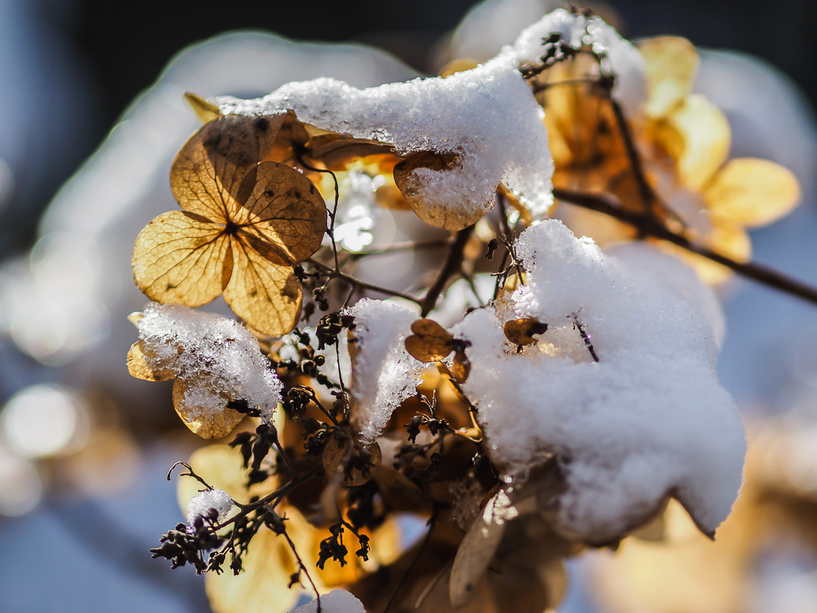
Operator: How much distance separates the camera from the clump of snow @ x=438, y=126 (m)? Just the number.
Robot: 0.084
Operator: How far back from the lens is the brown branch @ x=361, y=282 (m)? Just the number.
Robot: 0.099
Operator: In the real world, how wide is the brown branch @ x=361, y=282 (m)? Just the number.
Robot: 0.001
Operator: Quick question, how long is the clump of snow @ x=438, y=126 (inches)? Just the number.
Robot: 1.9
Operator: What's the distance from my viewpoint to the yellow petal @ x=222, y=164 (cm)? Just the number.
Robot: 8.2
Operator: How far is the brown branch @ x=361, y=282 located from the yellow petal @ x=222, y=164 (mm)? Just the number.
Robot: 29
